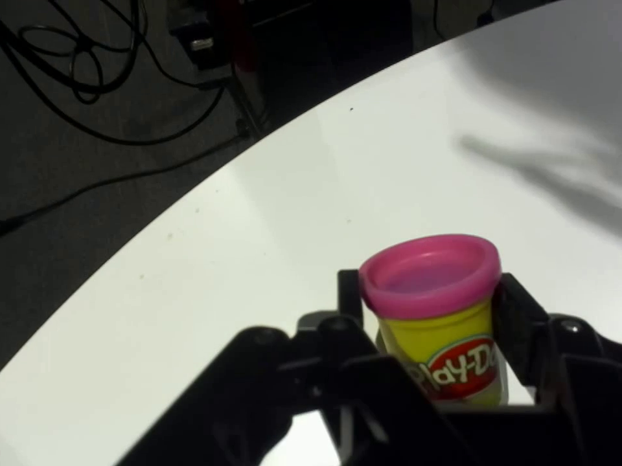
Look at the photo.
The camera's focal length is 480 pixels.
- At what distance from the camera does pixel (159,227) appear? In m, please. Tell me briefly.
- In camera coordinates, pixel (159,227) has a depth of 0.259 metres.
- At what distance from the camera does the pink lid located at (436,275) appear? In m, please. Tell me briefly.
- In camera coordinates, the pink lid located at (436,275) has a depth of 0.159 metres.
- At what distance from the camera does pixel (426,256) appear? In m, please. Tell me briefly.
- In camera coordinates, pixel (426,256) has a depth of 0.165 metres.
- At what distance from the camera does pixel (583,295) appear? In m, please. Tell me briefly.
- In camera coordinates, pixel (583,295) has a depth of 0.193 metres.
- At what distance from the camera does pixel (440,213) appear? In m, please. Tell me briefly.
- In camera coordinates, pixel (440,213) has a depth of 0.224 metres.
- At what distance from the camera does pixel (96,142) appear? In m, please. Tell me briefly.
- In camera coordinates, pixel (96,142) has a depth of 1.318 metres.
